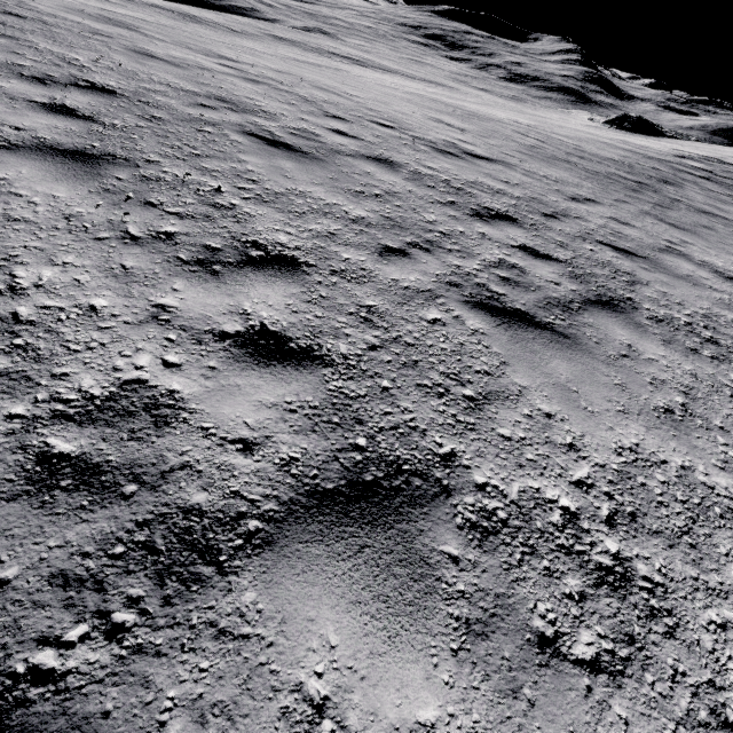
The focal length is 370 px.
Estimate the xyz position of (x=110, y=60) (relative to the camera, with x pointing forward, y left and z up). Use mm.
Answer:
(5789, 4043, 4839)

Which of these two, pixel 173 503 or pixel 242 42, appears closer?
pixel 173 503

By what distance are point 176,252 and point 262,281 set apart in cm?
69

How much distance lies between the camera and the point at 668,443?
285 cm

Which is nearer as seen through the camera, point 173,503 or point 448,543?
point 173,503

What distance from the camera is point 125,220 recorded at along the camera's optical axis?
2959 millimetres

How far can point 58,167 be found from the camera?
3225 mm

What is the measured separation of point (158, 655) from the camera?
1.26m

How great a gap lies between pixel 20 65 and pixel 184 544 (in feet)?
21.2

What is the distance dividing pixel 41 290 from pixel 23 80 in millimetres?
4066

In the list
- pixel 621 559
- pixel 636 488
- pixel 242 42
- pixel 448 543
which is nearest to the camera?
pixel 448 543

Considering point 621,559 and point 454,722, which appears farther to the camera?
point 621,559

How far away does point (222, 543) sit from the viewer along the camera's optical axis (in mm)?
1553

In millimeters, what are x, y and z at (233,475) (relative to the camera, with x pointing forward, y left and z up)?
(1766, 643, -527)

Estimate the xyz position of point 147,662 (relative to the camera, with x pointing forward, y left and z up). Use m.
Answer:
(1.24, 0.74, -1.00)

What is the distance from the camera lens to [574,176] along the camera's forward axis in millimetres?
9695

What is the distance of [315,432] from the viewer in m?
2.06

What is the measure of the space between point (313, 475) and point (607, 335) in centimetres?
355

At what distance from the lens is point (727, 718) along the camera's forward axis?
63.6 inches

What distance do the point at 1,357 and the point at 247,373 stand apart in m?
1.19

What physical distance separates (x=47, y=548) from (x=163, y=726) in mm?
755

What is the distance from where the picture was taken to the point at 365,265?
351 cm

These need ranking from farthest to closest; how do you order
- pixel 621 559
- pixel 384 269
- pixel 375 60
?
1. pixel 375 60
2. pixel 384 269
3. pixel 621 559
